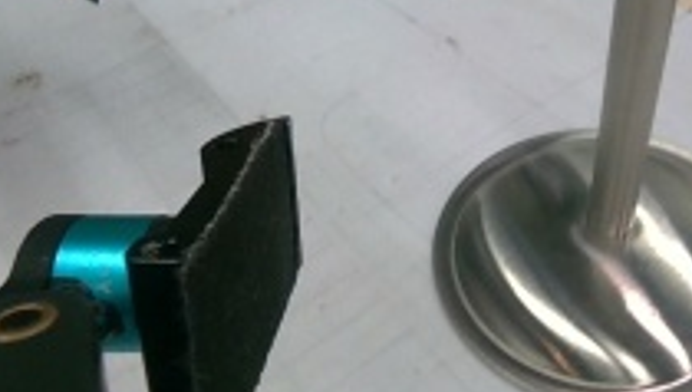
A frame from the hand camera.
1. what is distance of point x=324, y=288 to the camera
31.2 centimetres
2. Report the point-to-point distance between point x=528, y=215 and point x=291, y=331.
11.2 centimetres
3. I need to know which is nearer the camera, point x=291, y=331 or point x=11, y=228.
point x=291, y=331
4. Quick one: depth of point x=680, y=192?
30.2 centimetres
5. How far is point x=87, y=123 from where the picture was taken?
41.5 centimetres
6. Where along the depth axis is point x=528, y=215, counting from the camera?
31.1 centimetres
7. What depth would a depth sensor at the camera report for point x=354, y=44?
43.0 centimetres
